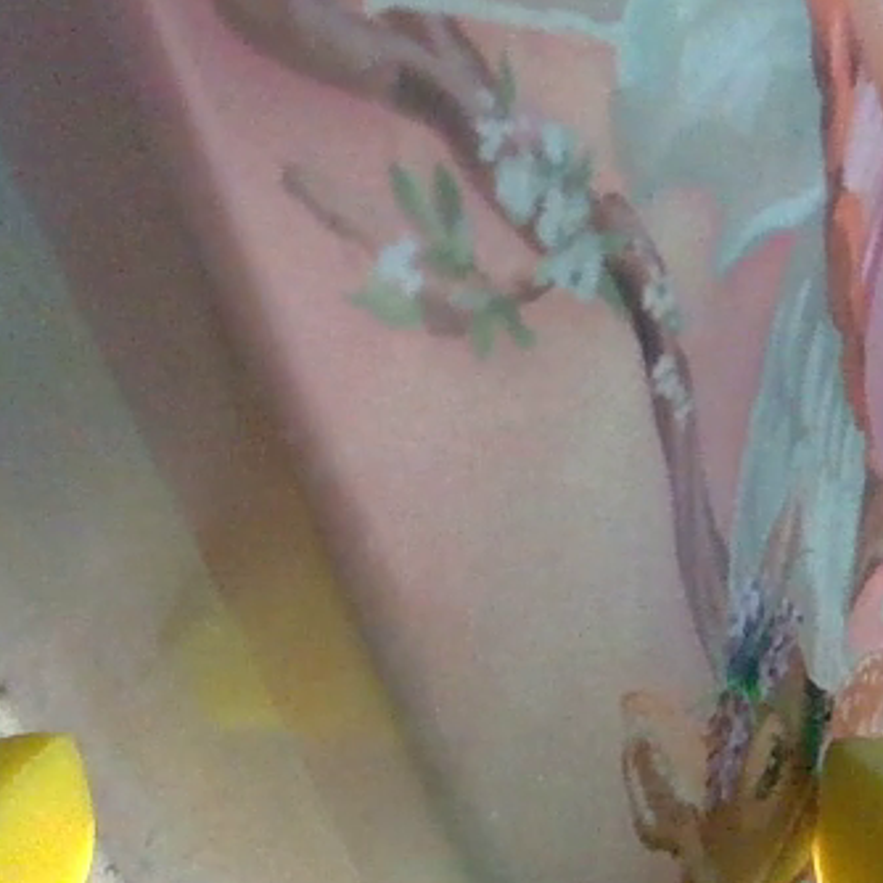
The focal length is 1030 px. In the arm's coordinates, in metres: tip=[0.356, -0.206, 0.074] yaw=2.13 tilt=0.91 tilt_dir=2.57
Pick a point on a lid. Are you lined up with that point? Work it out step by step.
Lid: pixel (458, 310)
Spot straight below the gripper: (444, 791)
Gap right in the image: about -0.024 m
Gap up in the image: about 0.045 m
Image right, in the arm's axes = (cos(yaw), sin(yaw)) = (cos(2.13), sin(2.13)) = (-0.531, 0.848)
Image up, in the arm's axes = (-sin(yaw), cos(yaw)) = (-0.848, -0.531)
Move = gap right * image right + gap up * image up = -0.024 * (-0.531, 0.848) + 0.045 * (-0.848, -0.531) = (-0.025, -0.044) m
Target = tip + move = (0.356, -0.206) + (-0.025, -0.044) = (0.331, -0.250) m
Length of the move = sqrt((-0.025)^2 + (-0.044)^2) = 0.051 m
Lined up (within 0.02 m)? 0.051 >= 0.02, so no
